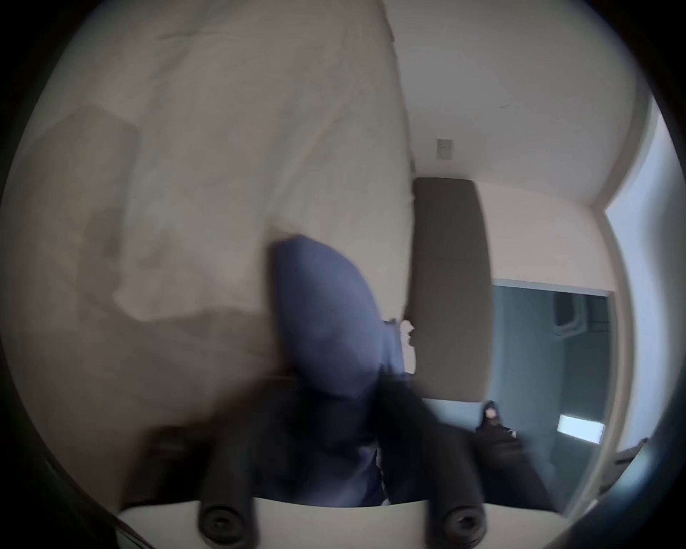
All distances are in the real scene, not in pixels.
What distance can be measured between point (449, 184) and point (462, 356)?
1.182m

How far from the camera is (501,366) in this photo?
368.9 centimetres

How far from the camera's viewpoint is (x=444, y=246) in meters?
1.102

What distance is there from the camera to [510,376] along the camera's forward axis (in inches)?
136.07

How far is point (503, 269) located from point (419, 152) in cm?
98.6

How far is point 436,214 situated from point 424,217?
0.294 ft

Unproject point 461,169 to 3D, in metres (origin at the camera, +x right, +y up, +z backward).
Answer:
(0.896, 0.807, -1.240)

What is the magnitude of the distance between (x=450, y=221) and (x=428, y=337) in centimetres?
74.3

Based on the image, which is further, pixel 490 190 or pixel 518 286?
pixel 490 190

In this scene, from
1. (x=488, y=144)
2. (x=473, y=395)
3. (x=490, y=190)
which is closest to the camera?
(x=473, y=395)

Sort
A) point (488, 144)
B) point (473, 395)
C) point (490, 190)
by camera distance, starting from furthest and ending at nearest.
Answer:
point (490, 190) > point (488, 144) > point (473, 395)

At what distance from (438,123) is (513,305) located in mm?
5425

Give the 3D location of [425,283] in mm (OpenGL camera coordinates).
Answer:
(450, -42, -1053)

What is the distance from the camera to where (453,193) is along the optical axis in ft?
4.075

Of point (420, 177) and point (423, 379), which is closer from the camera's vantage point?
point (423, 379)

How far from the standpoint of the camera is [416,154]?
1.260 m

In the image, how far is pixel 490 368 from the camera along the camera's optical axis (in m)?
0.769

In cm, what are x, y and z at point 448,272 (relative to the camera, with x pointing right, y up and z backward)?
(58.1, 1.5, -103.4)

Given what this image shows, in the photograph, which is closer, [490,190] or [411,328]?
[411,328]

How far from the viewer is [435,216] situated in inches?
47.55

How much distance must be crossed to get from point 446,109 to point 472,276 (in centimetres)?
103.9

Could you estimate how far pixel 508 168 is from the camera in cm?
105.8

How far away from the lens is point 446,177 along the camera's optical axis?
134.4 cm
